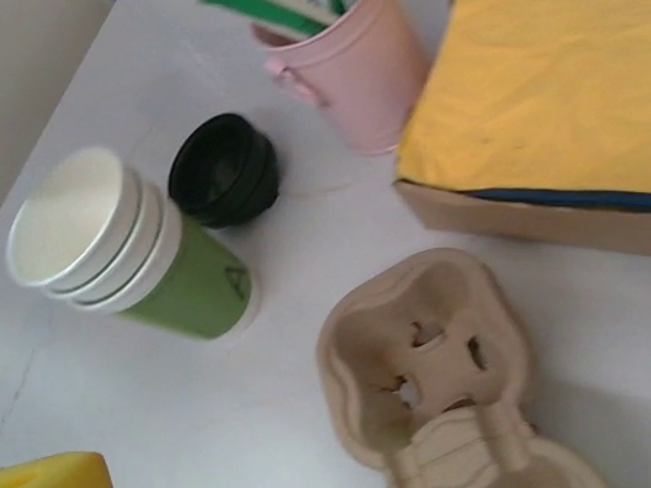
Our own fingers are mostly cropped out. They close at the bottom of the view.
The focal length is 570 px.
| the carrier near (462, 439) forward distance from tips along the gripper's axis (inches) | 5.1 |
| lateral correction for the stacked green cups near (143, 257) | left |
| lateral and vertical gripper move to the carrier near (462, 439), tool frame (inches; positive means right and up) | [1.3, -4.3] |
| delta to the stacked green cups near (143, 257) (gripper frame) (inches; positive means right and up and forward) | [-5.4, -2.3, 8.4] |
